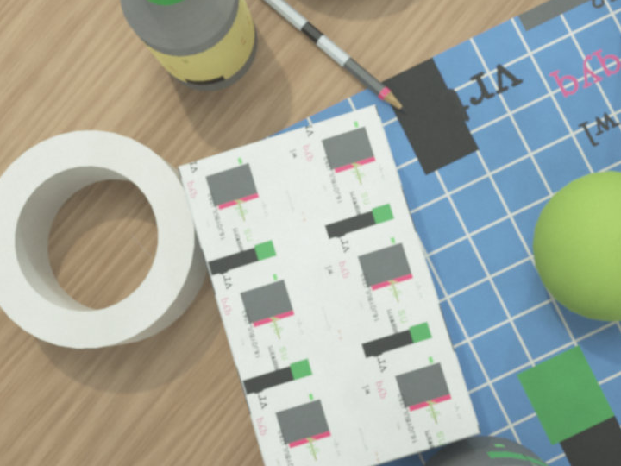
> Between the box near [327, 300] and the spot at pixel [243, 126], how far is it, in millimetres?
My estimate is 131 mm.
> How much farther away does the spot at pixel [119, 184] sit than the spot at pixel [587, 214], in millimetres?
Something like 87 mm.
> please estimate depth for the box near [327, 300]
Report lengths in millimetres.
About 440 mm.
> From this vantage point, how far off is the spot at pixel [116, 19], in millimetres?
Close to 529 mm.
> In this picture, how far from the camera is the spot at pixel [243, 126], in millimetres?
Estimated at 518 mm.
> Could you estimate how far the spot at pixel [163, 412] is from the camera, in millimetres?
Depth: 507 mm.
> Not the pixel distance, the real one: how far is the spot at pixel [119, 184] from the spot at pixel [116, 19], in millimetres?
97 mm or so.
